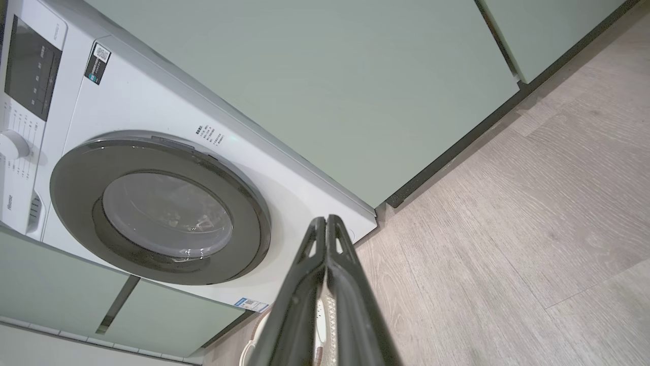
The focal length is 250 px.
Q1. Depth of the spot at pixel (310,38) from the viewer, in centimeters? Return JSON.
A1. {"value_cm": 41.0}

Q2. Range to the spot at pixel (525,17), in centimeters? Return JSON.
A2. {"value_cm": 42.6}

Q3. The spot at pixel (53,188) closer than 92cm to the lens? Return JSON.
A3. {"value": true}

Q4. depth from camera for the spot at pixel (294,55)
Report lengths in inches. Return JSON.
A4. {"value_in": 16.6}

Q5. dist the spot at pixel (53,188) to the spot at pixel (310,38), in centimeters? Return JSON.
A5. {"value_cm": 59.2}

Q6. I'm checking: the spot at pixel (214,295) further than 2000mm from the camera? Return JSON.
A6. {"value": false}

